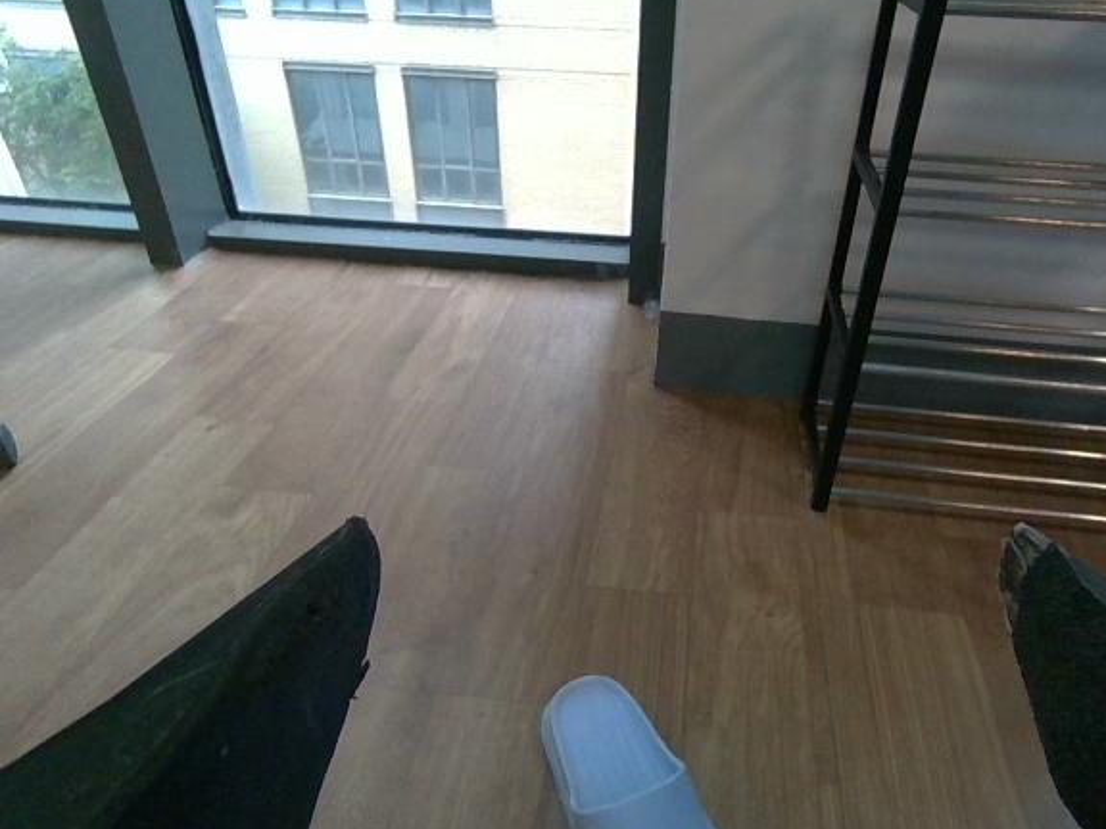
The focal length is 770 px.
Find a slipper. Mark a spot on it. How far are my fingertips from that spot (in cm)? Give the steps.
Where the fingertips would meet: at (680, 542), depth ≈ 10.2 cm
Slipper: at (621, 781), depth ≈ 58.8 cm
Ahead = object depth − fingertip depth = 58.8 − 10.2 = 48.6 cm
Right of the fingertips ≈ -0.3 cm
Down from the fingertips ≈ 28.8 cm
Total distance = √(ahead² + right² + down²) = √(48.6² + (-0.3)² + 28.8²) = 56.5 cm
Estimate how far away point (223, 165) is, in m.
1.445
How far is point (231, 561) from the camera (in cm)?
79.2
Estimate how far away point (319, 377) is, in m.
1.106
